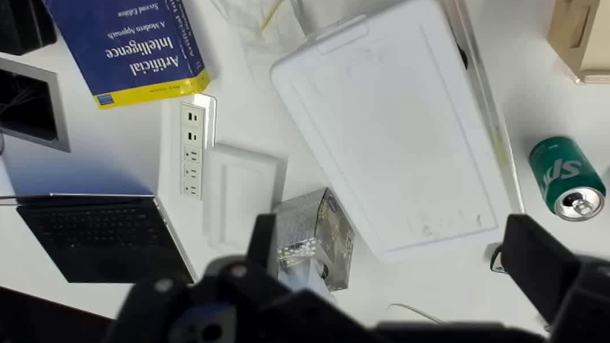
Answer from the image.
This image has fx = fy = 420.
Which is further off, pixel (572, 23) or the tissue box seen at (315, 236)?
The tissue box seen at (315, 236) is the more distant one.
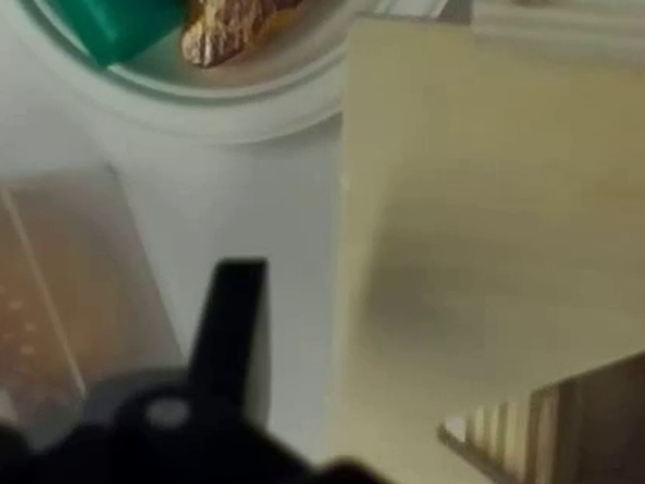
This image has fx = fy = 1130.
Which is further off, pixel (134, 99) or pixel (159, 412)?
Pixel (134, 99) is the more distant one.
